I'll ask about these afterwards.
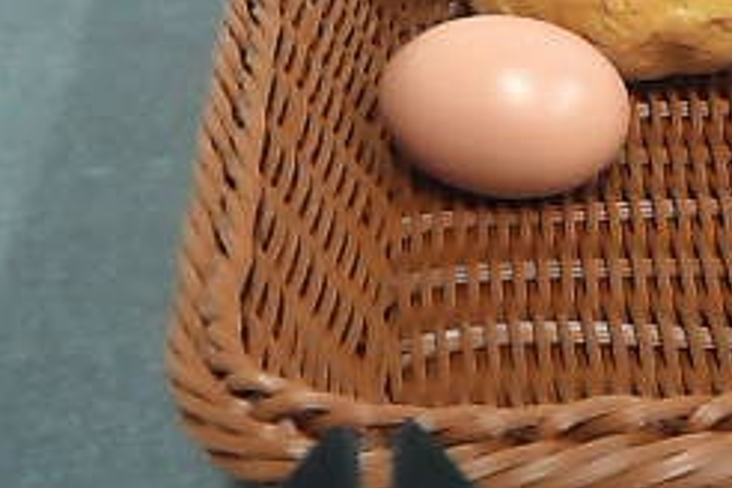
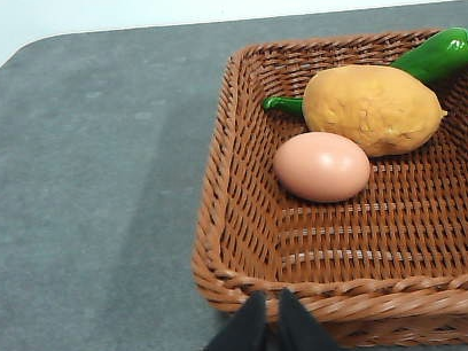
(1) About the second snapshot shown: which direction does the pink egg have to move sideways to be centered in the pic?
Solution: Left
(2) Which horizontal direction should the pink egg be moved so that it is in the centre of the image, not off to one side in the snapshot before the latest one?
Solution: Left
